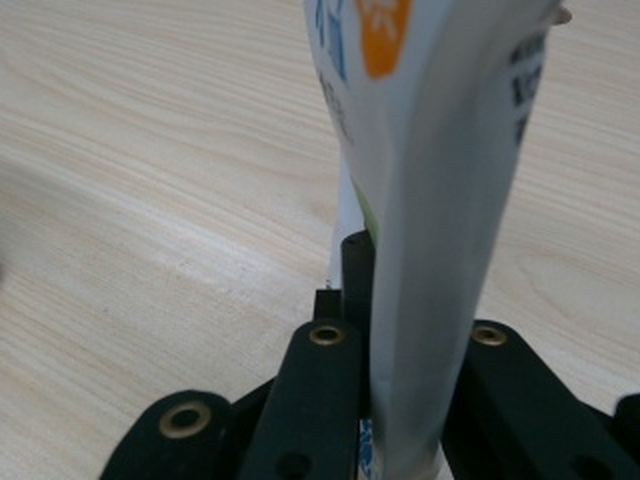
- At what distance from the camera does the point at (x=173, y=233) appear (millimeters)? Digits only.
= 179
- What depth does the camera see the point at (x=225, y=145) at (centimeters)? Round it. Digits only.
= 21
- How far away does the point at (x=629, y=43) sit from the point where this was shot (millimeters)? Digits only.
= 300
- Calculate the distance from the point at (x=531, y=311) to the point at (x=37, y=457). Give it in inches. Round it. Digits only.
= 7
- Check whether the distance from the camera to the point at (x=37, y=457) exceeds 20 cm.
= No
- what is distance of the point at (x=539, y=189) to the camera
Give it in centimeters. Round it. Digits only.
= 20
